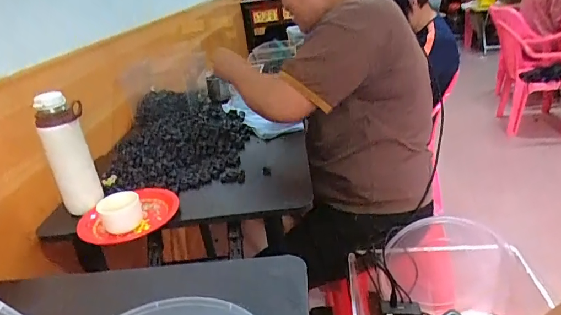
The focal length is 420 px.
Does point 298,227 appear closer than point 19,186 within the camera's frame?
No

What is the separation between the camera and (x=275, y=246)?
1.066m

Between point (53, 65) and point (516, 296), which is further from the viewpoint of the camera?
point (53, 65)

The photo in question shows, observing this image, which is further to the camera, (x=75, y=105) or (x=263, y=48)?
(x=263, y=48)

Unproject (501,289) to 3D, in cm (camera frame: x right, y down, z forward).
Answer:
(41.9, 25.1, 80.3)

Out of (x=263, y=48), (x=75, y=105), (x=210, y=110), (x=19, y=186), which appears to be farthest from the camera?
(x=263, y=48)

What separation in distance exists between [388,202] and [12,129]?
0.790m

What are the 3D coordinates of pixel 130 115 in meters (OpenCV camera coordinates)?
(-0.448, -0.125, 1.271)

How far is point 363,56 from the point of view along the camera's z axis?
3.135ft

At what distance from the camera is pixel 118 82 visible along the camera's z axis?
1.176m

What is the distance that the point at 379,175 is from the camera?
94.7 cm

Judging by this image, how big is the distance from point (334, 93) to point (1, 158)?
672 millimetres

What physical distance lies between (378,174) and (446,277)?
9.94 inches

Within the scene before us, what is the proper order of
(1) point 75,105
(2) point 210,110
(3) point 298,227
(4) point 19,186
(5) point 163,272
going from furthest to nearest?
(2) point 210,110 → (3) point 298,227 → (4) point 19,186 → (1) point 75,105 → (5) point 163,272

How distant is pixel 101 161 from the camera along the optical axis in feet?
3.385

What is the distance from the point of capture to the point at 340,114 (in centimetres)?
91.4

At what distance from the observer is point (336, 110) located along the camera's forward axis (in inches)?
35.73

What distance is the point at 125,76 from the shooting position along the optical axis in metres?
1.162

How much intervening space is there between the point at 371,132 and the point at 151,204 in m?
0.476

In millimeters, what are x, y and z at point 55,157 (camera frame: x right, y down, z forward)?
(-395, 0, 747)

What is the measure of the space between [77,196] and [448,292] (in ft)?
2.407

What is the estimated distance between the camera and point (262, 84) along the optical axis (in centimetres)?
80.9

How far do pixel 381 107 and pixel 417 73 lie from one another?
0.442 ft
